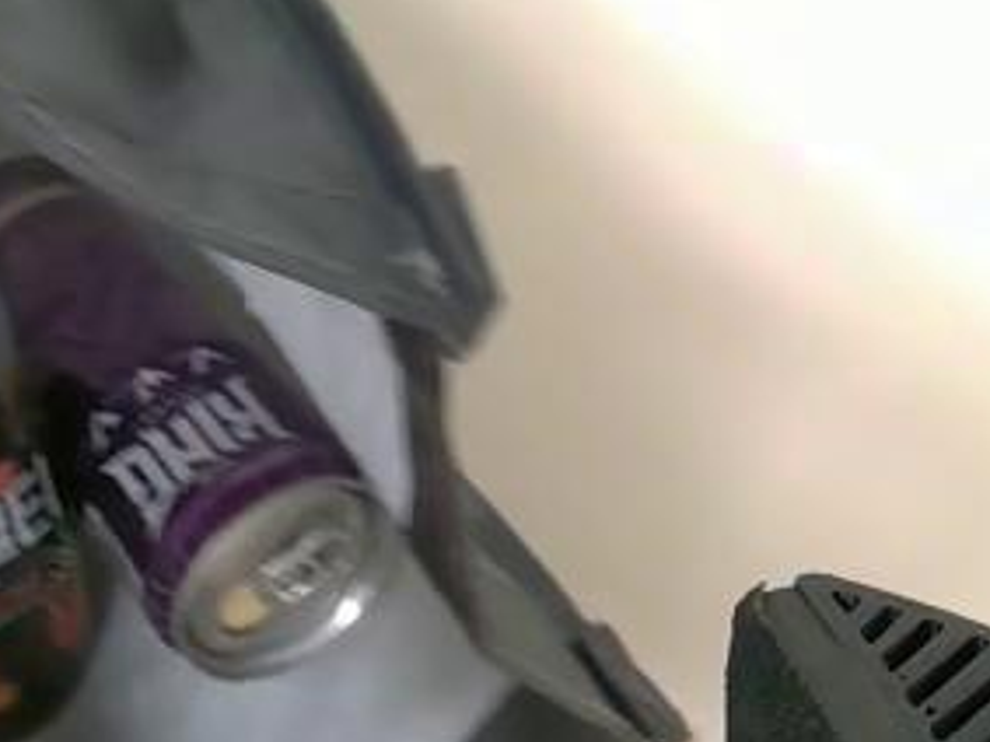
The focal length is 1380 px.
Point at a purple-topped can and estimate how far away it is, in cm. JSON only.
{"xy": [229, 491], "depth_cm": 27.8}
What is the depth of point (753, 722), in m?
0.11
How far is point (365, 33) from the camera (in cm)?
44.8
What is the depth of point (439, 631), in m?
0.33
